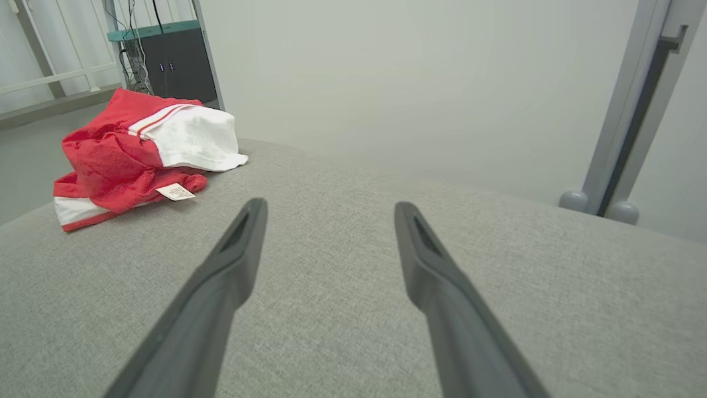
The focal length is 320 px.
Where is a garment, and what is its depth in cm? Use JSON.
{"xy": [148, 147], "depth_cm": 33.6}
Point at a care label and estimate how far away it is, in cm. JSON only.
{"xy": [174, 190], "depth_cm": 34.1}
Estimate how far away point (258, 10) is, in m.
0.78
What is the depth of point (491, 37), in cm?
51.0
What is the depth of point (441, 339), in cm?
6.9
